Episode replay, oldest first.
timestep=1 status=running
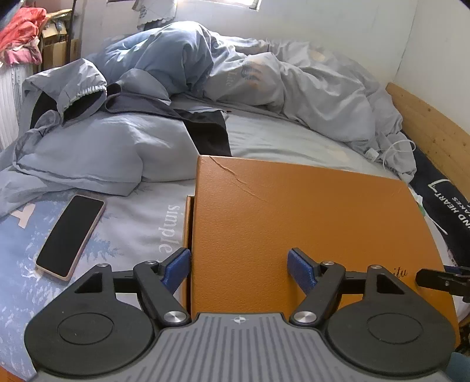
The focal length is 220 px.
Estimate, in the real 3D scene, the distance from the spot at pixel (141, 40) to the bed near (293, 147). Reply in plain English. I'd say 0.811 meters.
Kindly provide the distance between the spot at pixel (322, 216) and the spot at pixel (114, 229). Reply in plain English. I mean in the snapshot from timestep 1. I'd say 0.293 meters.
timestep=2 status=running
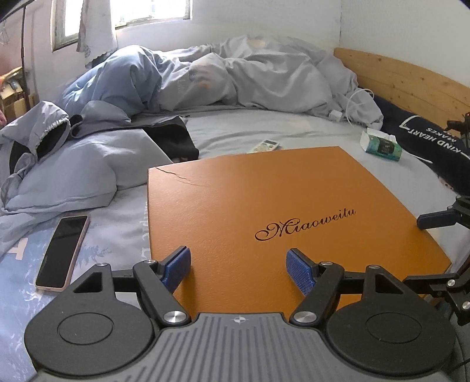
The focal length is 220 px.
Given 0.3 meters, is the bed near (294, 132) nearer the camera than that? No.
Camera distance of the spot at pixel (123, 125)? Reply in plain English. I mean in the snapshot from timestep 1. The spot at pixel (123, 125) sits about 0.340 meters away.
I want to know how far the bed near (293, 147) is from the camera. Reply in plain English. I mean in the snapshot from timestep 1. That's 0.647 meters.
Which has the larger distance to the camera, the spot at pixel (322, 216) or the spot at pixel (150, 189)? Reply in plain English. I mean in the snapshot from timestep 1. That's the spot at pixel (150, 189).
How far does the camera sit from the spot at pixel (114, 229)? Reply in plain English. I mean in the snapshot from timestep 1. It's 0.296 meters away.
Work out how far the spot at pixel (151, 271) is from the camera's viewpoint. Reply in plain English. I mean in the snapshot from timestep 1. I'd estimate 0.091 meters.
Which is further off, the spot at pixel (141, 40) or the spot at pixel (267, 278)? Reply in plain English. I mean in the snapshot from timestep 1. My answer is the spot at pixel (141, 40).
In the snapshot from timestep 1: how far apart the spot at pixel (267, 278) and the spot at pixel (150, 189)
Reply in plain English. It comes to 0.314 meters.
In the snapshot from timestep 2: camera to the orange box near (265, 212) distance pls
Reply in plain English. 0.189 meters, roughly.
